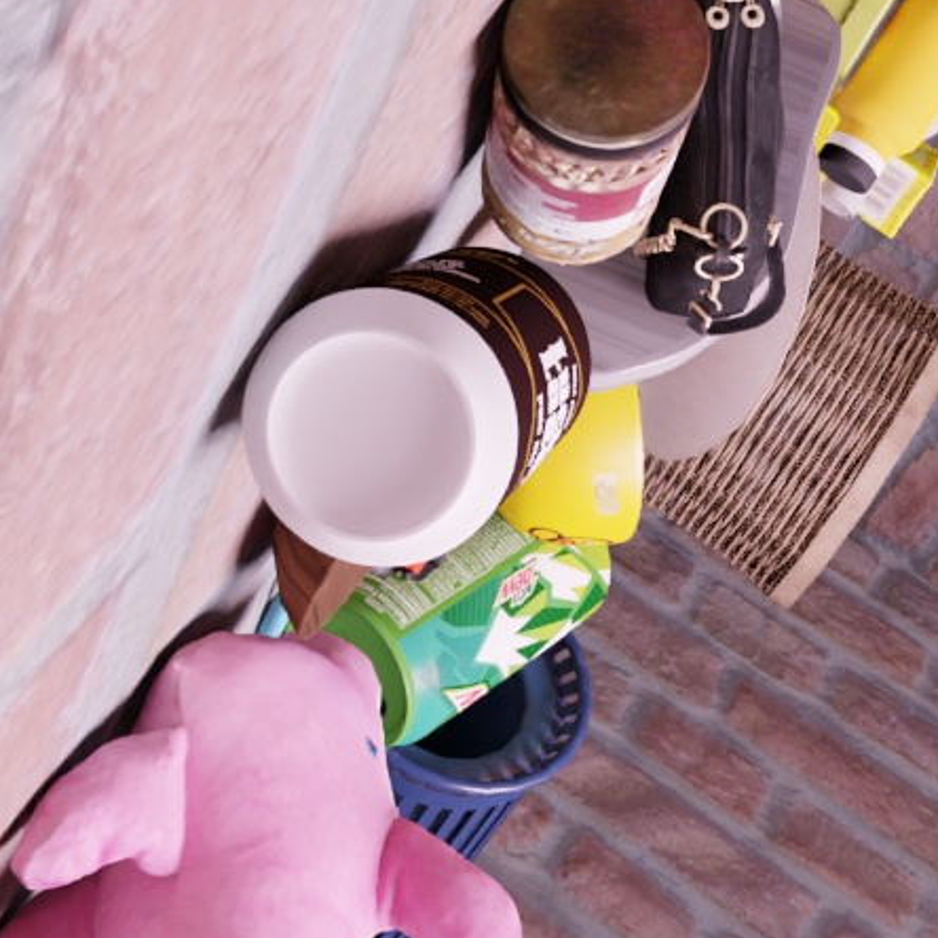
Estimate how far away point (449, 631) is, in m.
0.85
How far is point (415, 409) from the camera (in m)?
0.51
